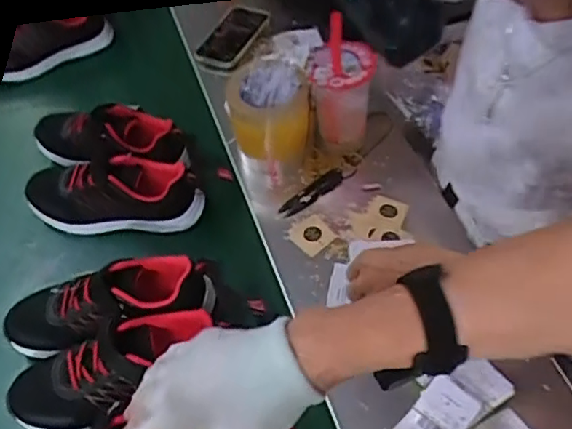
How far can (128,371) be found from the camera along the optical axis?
1.920ft

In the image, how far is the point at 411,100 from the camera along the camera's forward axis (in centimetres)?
95.7

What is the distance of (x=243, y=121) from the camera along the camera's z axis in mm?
732

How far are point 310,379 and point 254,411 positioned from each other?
3.9 centimetres

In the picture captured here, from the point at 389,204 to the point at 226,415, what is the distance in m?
0.459

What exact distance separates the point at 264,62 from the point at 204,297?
29.8 cm

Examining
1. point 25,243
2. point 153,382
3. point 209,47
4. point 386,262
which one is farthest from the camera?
point 209,47

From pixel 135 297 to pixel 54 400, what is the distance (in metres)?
0.130

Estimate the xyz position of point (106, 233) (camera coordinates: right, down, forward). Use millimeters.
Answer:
(-231, 24, 749)

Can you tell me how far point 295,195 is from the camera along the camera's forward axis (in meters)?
0.775

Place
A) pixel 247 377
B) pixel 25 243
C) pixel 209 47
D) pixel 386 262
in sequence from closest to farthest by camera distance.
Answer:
pixel 247 377 → pixel 386 262 → pixel 25 243 → pixel 209 47

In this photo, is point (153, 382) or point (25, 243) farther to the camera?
point (25, 243)

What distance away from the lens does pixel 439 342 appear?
0.364m

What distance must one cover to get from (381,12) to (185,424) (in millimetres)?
304

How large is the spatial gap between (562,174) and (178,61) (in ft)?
2.075

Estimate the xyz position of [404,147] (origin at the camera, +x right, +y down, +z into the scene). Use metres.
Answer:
(0.173, -0.097, 0.844)

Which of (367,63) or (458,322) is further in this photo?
(367,63)

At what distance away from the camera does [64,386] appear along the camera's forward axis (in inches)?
23.69

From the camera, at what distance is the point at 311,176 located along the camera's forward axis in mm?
789

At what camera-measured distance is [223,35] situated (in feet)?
2.914

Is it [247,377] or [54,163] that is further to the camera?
[54,163]

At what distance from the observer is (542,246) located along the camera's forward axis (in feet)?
1.162

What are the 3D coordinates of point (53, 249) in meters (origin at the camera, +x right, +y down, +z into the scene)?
(-0.301, 0.046, 0.752)
